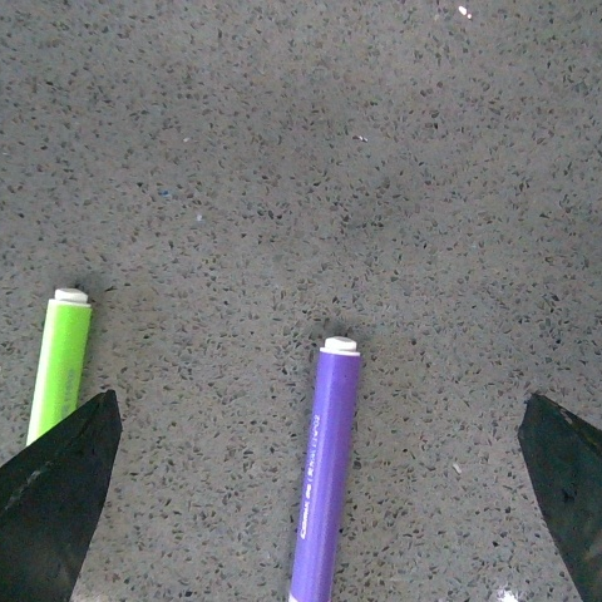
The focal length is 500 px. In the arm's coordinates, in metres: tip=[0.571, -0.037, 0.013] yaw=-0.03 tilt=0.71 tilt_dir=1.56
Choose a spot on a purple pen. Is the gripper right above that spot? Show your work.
Purple pen: at (325, 463)
Where the gripper would land: (295, 408)
Offset right in the image ~ 0.011 m
Offset up in the image ~ -0.019 m
Image right, in the arm's axes = (cos(yaw), sin(yaw)) = (cos(-0.03), sin(-0.03)) = (1.000, -0.030)
Image up, in the arm's axes = (-sin(yaw), cos(yaw)) = (0.030, 1.000)
Move = offset right * image right + offset up * image up = 0.011 * (1.000, -0.030) + (-0.019) * (0.030, 1.000) = (0.010, -0.019) m
Goal = tip + move = (0.571, -0.037) + (0.010, -0.019) = (0.581, -0.056) m
Distance to move = sqrt(0.010**2 + (-0.019)**2) = 0.021 m
Lined up (within 0.02 m)? 0.021 >= 0.02, so no
